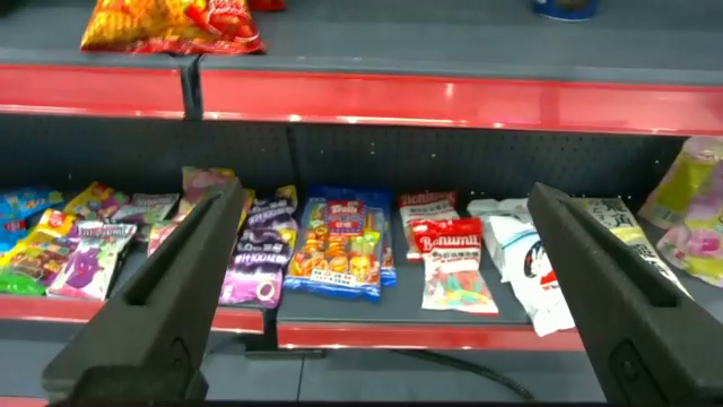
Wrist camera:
### Depth reading at the white pouch at (531, 277)?
21.2 inches

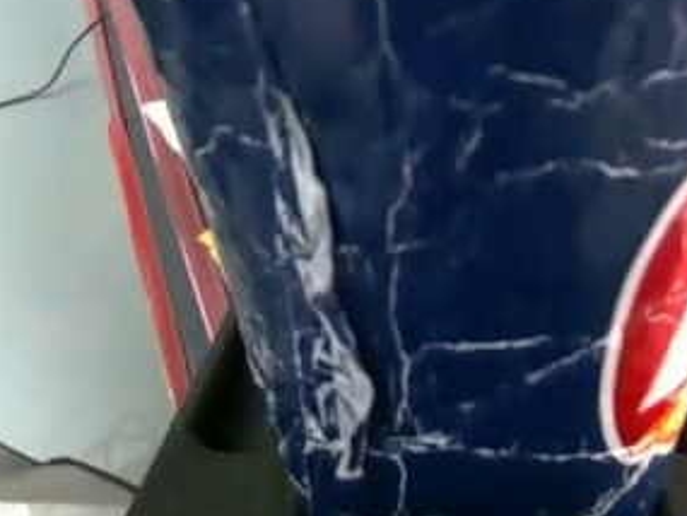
### Depth reading at pixel (92, 476)?
31.0 inches

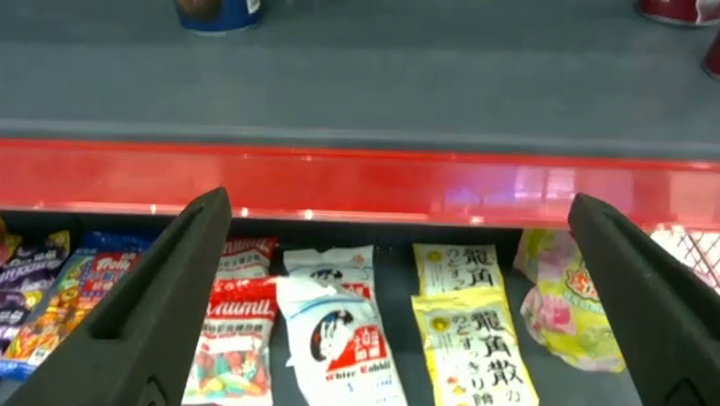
### Depth reading at the bagged sweets at (343, 352)?
18.6 inches

